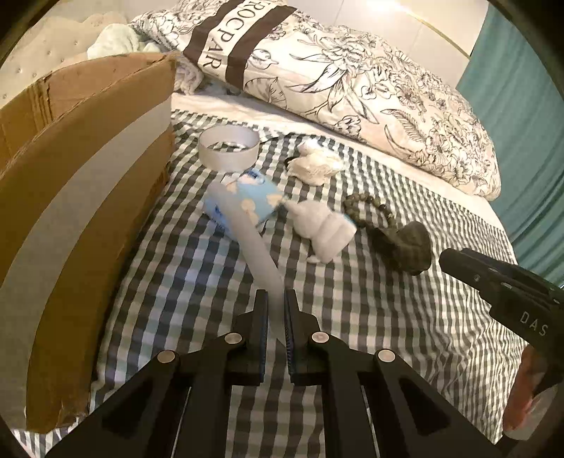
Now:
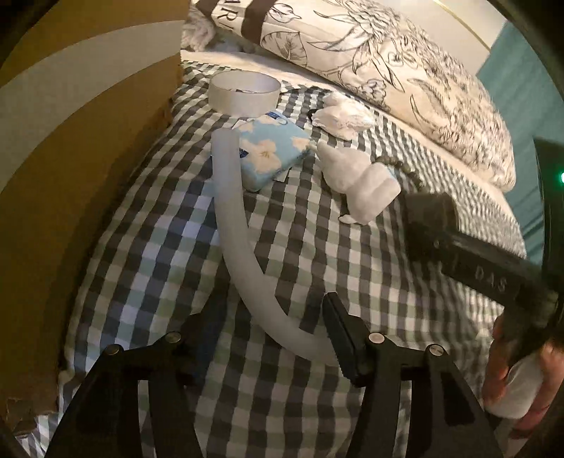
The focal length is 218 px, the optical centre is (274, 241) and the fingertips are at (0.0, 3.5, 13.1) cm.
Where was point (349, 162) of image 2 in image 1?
[309, 216]
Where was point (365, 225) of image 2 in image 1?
[329, 262]
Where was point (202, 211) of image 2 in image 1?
[199, 261]
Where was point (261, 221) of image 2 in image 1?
[243, 266]
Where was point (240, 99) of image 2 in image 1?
[225, 157]
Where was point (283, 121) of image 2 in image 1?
[261, 180]
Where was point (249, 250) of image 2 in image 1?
[235, 288]
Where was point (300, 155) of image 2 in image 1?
[274, 210]
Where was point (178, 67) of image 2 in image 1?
[171, 138]
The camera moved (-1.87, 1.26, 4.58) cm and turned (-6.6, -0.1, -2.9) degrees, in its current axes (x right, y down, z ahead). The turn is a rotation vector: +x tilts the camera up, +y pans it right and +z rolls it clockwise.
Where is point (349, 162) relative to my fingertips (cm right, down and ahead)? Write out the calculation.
In image 1: (309, 216)
Lens distortion: too large to triangulate
Depth ≈ 13.8 cm
Right of the camera ≈ 5.3 cm
Down from the camera ≈ -5.5 cm
Offset = (right, down, depth) − fingertips = (5.3, -5.5, 13.8) − (0.0, 3.5, 13.1) = (5.3, -9.0, 0.7) cm
Between the fingers? no
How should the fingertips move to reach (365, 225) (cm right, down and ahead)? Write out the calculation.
In image 1: (329, 262)
Lens distortion: too large to triangulate
Depth ≈ 16.3 cm
Right of the camera ≈ 7.3 cm
Down from the camera ≈ -1.3 cm
Offset = (right, down, depth) − fingertips = (7.3, -1.3, 16.3) − (0.0, 3.5, 13.1) = (7.3, -4.8, 3.2) cm
Between the fingers? no
